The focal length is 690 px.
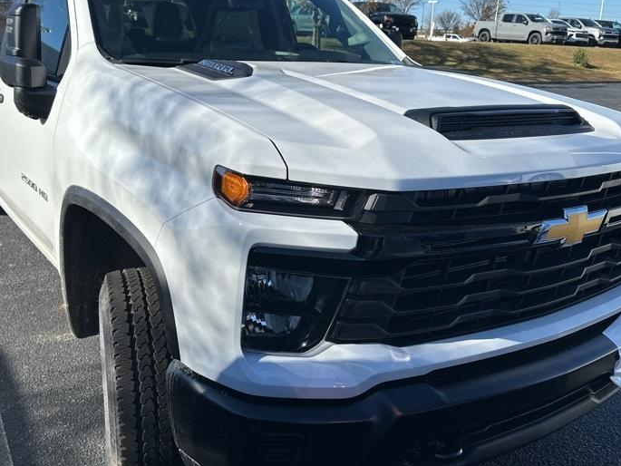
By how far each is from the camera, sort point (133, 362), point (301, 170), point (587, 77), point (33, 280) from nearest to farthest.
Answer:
point (301, 170) < point (133, 362) < point (33, 280) < point (587, 77)

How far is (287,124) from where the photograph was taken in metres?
2.02

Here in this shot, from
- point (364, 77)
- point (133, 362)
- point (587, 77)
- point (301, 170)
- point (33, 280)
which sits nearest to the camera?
point (301, 170)

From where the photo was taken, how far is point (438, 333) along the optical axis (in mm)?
2022

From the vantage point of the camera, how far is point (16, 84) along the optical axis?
282 centimetres

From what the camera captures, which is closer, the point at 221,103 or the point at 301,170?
the point at 301,170

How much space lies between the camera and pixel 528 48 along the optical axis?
34734 millimetres

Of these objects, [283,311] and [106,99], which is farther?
[106,99]

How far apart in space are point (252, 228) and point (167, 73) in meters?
1.16

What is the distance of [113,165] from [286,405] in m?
1.04

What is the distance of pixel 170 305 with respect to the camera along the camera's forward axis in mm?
1990

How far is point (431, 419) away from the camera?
1900 mm

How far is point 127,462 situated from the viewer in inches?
86.7

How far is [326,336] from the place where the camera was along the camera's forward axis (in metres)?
1.87

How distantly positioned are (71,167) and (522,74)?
2667cm

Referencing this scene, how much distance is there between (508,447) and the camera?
216 centimetres

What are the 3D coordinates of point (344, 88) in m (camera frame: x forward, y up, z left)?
(2.57, 0.54, -0.12)

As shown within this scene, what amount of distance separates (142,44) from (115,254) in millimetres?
970

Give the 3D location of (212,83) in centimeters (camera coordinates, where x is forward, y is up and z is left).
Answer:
(253, 55, 36)

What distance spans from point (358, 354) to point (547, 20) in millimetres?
41143

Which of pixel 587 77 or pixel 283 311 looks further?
pixel 587 77

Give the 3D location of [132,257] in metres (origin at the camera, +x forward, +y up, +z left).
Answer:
(2.76, -0.10, 0.71)

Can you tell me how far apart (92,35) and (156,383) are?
159cm
